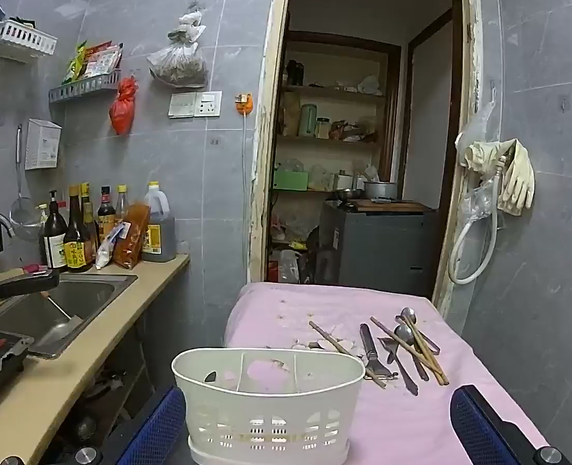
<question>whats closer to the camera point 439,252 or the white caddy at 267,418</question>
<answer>the white caddy at 267,418</answer>
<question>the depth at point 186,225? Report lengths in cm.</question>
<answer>103.9 centimetres</answer>
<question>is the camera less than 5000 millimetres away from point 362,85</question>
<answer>yes</answer>
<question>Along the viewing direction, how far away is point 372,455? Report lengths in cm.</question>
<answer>29.9 centimetres</answer>
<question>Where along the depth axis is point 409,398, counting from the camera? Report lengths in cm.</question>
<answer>40.5 centimetres</answer>
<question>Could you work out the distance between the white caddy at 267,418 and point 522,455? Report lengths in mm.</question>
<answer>244 millimetres</answer>
